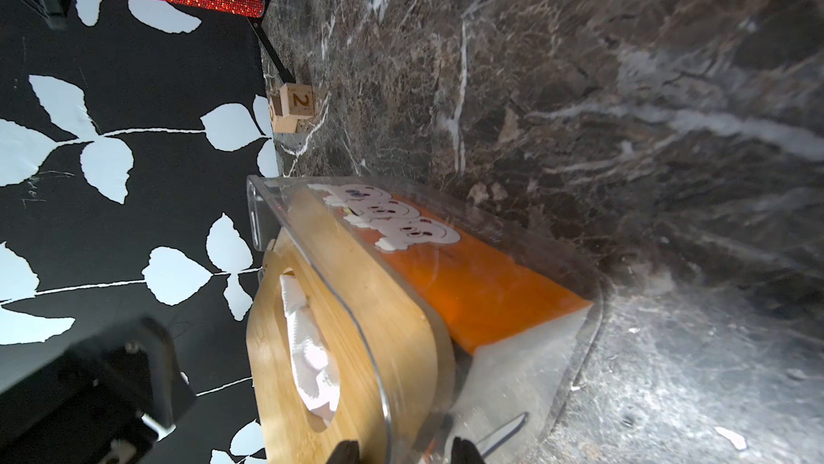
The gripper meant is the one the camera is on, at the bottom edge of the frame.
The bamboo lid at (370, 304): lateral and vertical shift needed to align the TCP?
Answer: Left by 1.1 centimetres, up by 3.6 centimetres
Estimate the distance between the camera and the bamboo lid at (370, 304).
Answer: 9.9 centimetres
